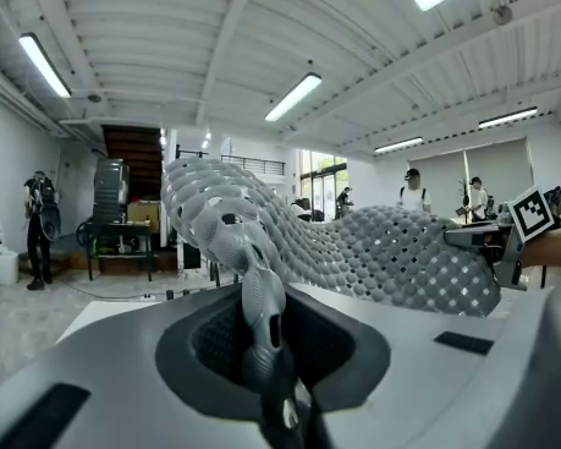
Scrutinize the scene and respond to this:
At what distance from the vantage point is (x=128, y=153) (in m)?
2.922

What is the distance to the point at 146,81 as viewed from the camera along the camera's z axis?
1.626m

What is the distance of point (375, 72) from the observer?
1.699 metres

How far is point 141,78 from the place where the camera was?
1.552 metres

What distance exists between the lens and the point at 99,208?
232.5cm

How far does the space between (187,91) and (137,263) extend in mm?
2881

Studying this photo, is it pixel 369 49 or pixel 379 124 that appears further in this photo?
pixel 379 124

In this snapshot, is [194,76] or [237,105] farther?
[237,105]

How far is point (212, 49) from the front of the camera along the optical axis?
132.4 centimetres

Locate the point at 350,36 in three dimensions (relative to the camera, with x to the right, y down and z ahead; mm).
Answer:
(736, -1782, 1191)

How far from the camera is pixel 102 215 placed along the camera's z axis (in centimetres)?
236.0

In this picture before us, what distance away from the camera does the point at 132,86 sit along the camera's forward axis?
1649 millimetres

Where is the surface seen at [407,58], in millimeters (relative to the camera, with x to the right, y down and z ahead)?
(1468, -1740, 1323)

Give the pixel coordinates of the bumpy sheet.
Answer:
(359,248)

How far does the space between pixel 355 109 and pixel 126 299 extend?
4344mm

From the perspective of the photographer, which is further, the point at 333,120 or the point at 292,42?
the point at 333,120

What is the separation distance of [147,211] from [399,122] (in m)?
4.990

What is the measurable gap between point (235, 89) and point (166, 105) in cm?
126.4
